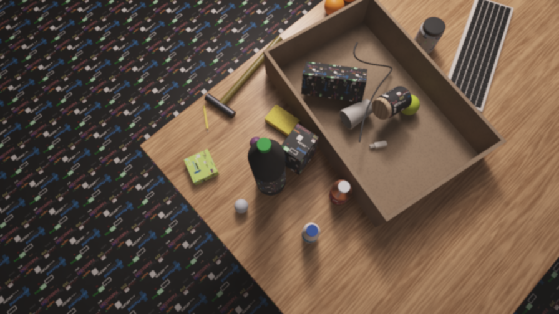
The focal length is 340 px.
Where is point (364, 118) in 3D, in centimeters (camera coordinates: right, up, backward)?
(24.6, 11.2, -100.3)

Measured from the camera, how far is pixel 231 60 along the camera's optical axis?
2.02m

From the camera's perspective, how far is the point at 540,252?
942 mm

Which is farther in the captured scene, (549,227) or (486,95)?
(486,95)

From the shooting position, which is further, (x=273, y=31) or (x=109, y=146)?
(x=273, y=31)

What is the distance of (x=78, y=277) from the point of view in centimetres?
164.7

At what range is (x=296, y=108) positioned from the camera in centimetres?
104.2

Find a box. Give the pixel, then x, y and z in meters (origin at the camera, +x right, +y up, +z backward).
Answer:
(334, 81), at (0.160, 0.220, -1.006)

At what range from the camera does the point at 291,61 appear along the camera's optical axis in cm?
115.3

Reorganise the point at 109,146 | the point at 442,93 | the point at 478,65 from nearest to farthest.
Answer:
the point at 442,93
the point at 478,65
the point at 109,146

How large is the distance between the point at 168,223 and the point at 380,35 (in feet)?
4.24

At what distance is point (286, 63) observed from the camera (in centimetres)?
114.7

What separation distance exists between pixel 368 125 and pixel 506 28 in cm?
59.7

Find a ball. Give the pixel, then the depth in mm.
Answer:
(241, 205), 963 mm

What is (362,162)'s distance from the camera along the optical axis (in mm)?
1033

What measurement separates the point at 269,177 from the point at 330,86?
0.37 metres

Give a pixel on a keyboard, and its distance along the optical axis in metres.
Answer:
(480, 50), 1.136 metres

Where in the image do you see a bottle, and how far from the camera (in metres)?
(267, 166), 0.774 metres

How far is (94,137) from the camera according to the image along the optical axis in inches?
74.02

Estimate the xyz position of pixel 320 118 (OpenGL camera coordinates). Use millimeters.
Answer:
(129, 123, -1084)

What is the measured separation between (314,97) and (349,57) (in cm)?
19.2
